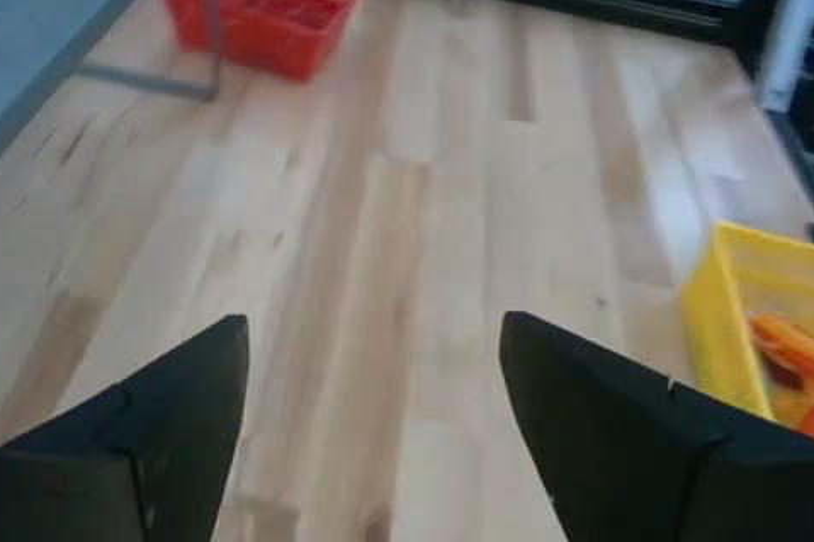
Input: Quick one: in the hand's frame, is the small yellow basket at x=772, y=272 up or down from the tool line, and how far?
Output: 8.0 cm down.
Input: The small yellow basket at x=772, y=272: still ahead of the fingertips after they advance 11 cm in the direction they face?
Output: yes
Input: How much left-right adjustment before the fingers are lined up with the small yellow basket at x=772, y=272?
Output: 26.7 cm right.
